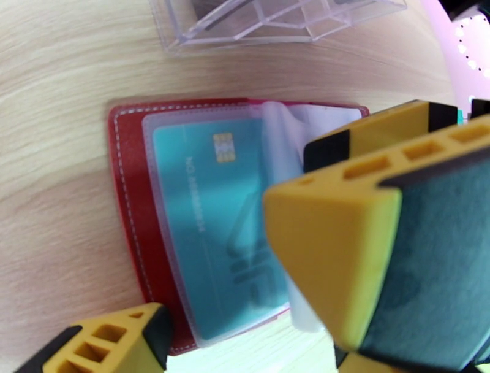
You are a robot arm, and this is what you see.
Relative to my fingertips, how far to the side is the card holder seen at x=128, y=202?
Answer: Left 0.043 m.
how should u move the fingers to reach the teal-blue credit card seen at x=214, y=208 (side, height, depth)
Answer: Left 0.015 m; up 0.033 m; forward 0.026 m.
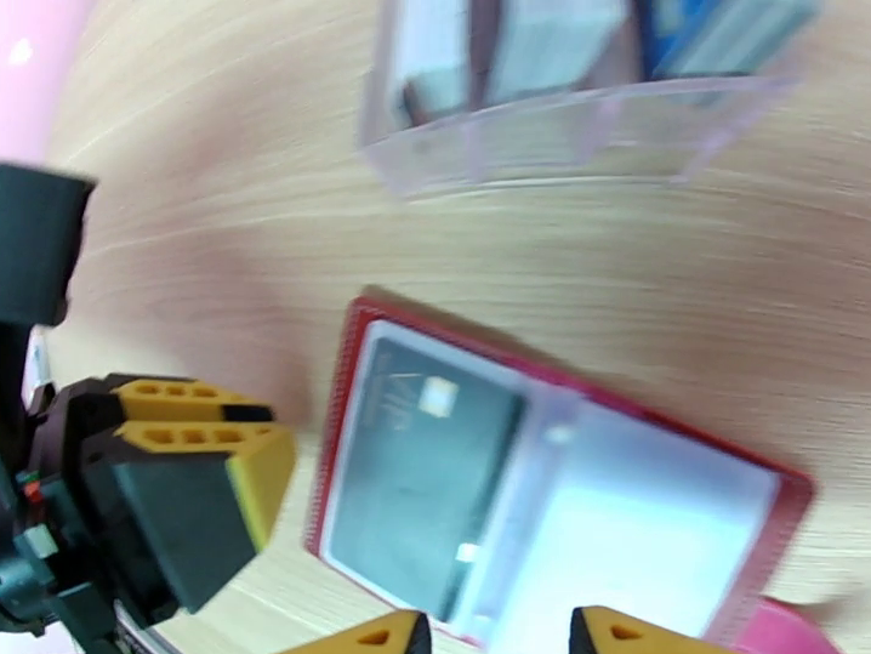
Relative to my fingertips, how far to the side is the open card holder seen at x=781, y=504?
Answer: Right 0.079 m.
